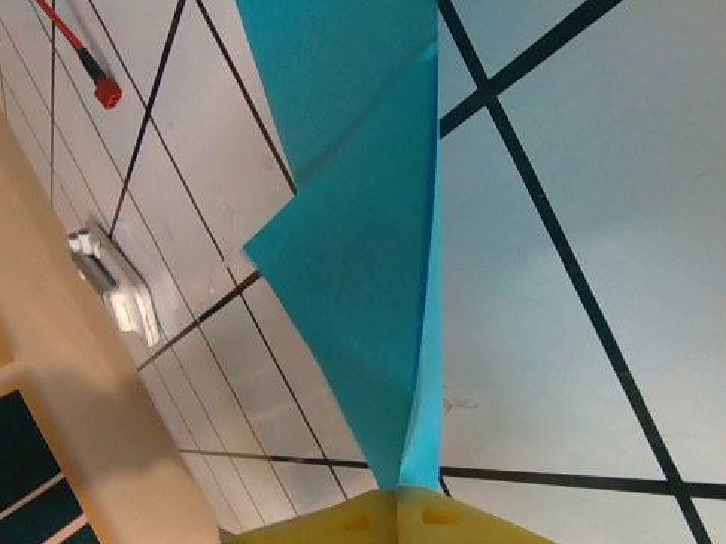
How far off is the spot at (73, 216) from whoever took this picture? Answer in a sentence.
That's 576 millimetres.
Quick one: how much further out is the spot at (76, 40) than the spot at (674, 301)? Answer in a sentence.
It's 208 millimetres deeper.
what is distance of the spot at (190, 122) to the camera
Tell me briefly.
Roughly 268 millimetres from the viewpoint.
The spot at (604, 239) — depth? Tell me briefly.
Around 122 millimetres.
